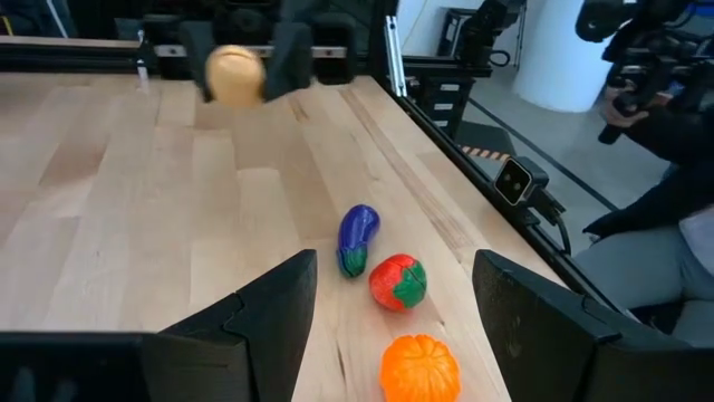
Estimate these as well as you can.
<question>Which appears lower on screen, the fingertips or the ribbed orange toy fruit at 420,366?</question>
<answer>the ribbed orange toy fruit at 420,366</answer>
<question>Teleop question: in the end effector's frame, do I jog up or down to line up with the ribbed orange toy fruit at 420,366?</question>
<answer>down</answer>
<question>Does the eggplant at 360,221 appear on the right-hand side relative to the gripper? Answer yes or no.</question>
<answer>no</answer>
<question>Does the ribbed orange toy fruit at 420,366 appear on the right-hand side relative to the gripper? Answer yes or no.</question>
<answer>yes</answer>
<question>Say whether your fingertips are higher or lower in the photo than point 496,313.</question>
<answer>higher</answer>
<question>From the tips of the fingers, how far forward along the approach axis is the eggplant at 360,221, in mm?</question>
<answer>206 millimetres</answer>
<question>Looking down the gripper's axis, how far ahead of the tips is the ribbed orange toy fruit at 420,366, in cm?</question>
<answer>7.7 centimetres</answer>
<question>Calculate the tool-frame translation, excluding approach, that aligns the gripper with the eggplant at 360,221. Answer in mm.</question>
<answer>10 millimetres to the left, 71 millimetres down</answer>
